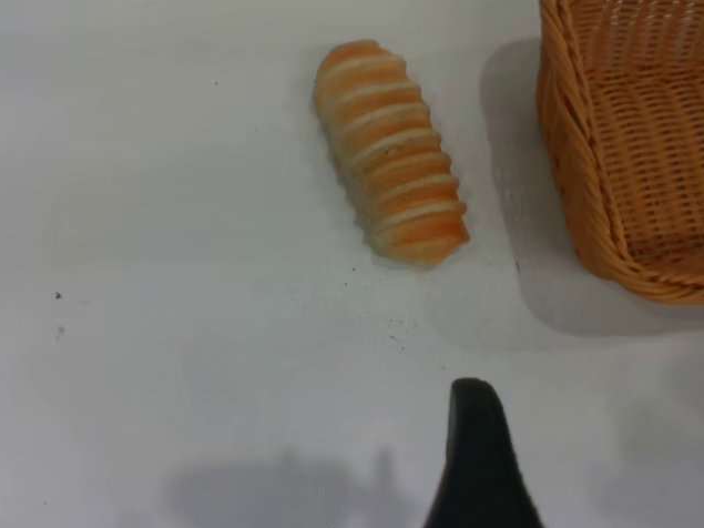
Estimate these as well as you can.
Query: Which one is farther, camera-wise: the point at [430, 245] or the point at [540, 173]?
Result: the point at [540, 173]
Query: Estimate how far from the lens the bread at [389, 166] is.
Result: 38.8 cm
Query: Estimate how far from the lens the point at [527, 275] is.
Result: 42.0 cm
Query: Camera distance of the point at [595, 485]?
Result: 38.7 cm
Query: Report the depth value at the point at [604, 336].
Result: 41.3 cm
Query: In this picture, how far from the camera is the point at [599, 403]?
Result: 40.1 cm
